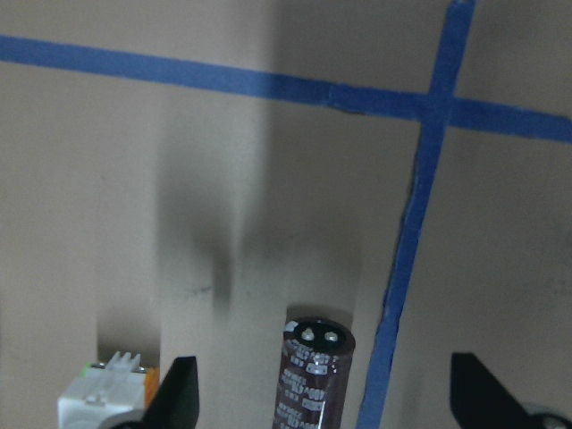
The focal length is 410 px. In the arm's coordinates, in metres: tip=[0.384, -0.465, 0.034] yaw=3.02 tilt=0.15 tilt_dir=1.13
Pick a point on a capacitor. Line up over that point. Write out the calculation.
Capacitor: pixel (318, 346)
Going straight down, the gripper lands at: (320, 359)
Error right in the picture ≈ 0.000 m
Error up in the picture ≈ 0.002 m
Picture right, in the arm's axes = (cos(yaw), sin(yaw)) = (cos(3.02), sin(3.02)) = (-0.993, 0.121)
Picture up, in the arm's axes = (-sin(yaw), cos(yaw)) = (-0.121, -0.993)
Move = error right × picture right + error up × picture up = 0.000 × (-0.993, 0.121) + 0.002 × (-0.121, -0.993) = (0.000, -0.002) m
Target = tip + move = (0.384, -0.465) + (0.000, -0.002) = (0.384, -0.467) m
Length of the move = √(0.000² + (-0.002)²) = 0.002 m
Lined up before moving (within 0.02 m)? 0.002 < 0.02, so yes
